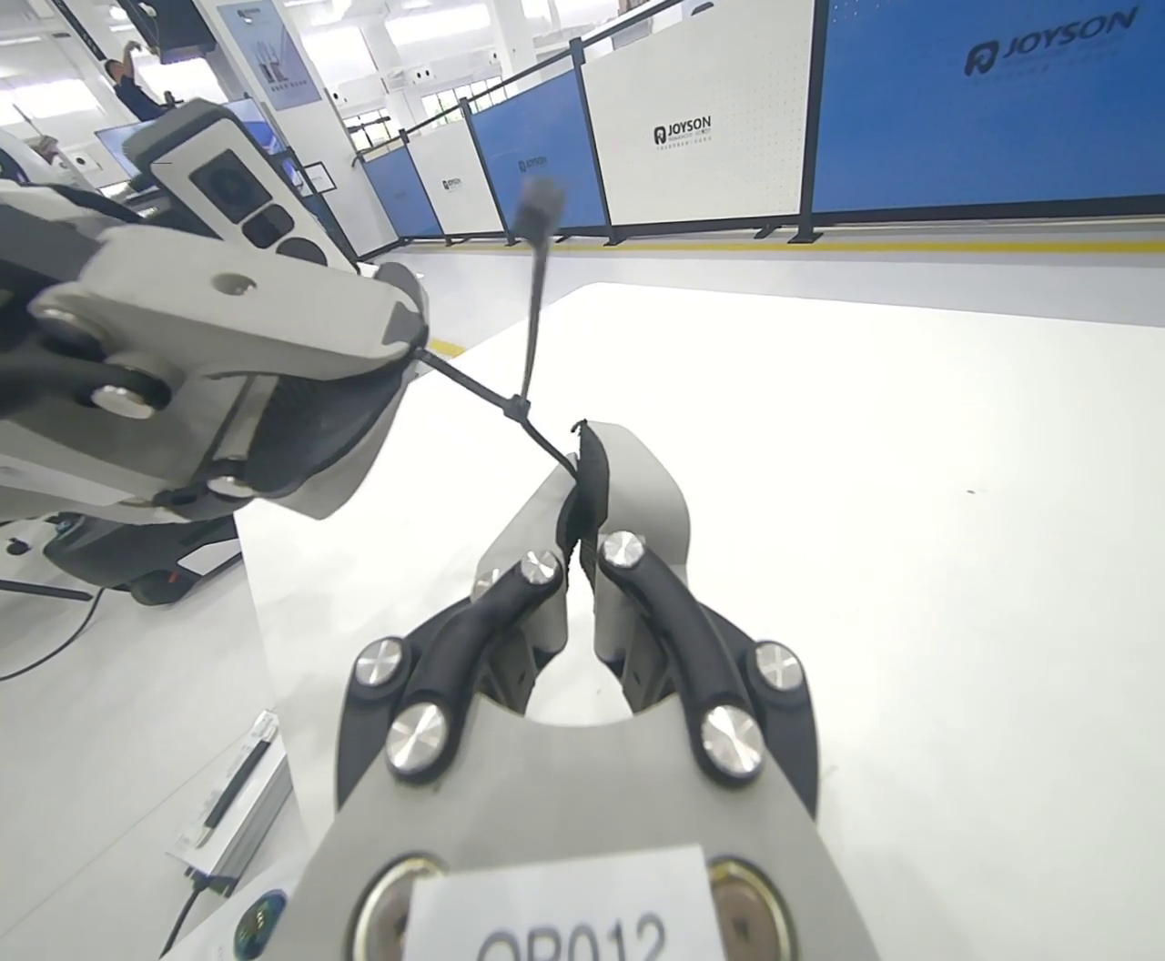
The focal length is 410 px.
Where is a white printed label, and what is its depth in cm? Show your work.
Pixel: (644, 905)
Edge pixels: (411, 903), (712, 903)
Size in the image = 712 - 411 = 301 px
Real size ≈ 3.3 cm
Distance from the camera = focal length × real size / size in the image = 410 × 3.3 / 301 = 4.5 cm
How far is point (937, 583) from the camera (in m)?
0.207
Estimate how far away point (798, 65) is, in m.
1.758
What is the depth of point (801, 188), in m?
2.026
